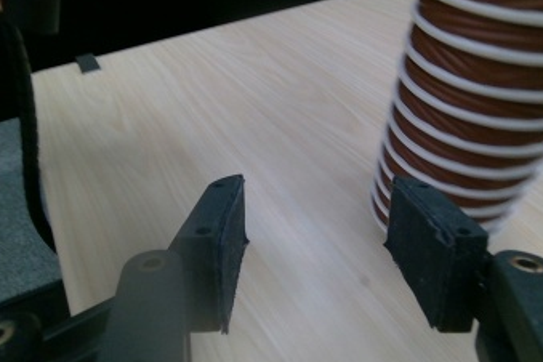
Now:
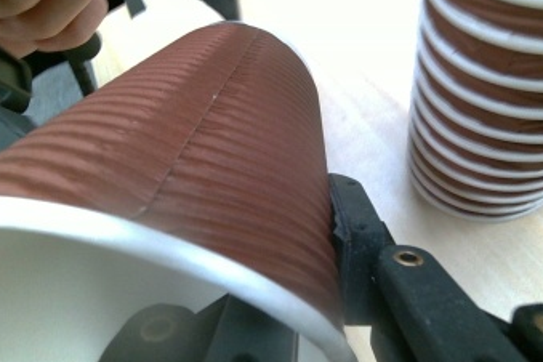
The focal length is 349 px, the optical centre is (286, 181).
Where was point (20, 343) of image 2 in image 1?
out of view
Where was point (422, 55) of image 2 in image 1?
[406, 83]
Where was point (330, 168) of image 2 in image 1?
[296, 210]
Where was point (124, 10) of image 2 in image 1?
[71, 61]
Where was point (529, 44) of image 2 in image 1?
[511, 53]
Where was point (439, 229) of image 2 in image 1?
hidden
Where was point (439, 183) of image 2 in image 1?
hidden
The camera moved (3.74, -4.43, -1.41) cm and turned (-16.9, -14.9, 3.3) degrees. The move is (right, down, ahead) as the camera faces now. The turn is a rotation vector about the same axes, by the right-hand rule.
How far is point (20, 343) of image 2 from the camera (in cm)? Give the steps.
Match in image 1: out of view, so can't triangulate
Depth ≈ 10.8 cm
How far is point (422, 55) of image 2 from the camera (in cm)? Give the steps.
Match in image 1: (406, 83)
Lens distortion: small
With the camera's turn undone = (406, 83) rotated by (16.9, 14.9, -3.3) degrees = (540, -82)
Disparity in y = -82 − 55 = -137 px
Pixels from centre = -82 − 181 = -263 px
Depth = (focal length × move down − pixels from centre × move ahead) / disparity = (349 × (-4.43) − (-263) × (-1.41)) / (-137) = (-1546.07 − 370.83) / (-137) = -1916.9 / (-137) = 14.0 cm
